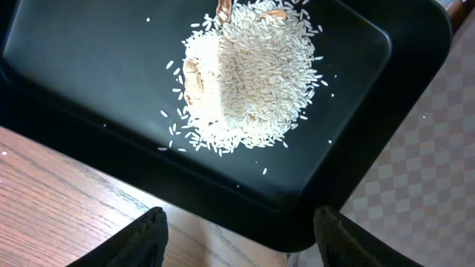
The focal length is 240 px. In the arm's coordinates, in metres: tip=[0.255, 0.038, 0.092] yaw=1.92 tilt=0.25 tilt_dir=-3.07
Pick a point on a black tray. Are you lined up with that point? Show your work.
Black tray: at (87, 84)
Going straight down, the gripper lands at: (229, 149)
Error right in the image ≈ -0.105 m
Error up in the image ≈ 0.050 m
Image right, in the arm's axes = (cos(yaw), sin(yaw)) = (cos(1.92), sin(1.92)) = (-0.342, 0.940)
Image up, in the arm's axes = (-sin(yaw), cos(yaw)) = (-0.940, -0.342)
Move = error right × image right + error up × image up = -0.105 × (-0.342, 0.940) + 0.050 × (-0.940, -0.342) = (-0.011, -0.116) m
Goal = tip + move = (0.255, 0.038) + (-0.011, -0.116) = (0.244, -0.078) m
Length of the move = √((-0.011)² + (-0.116)²) = 0.117 m
Lined up (within 0.02 m)? 0.117 ≥ 0.02, so no
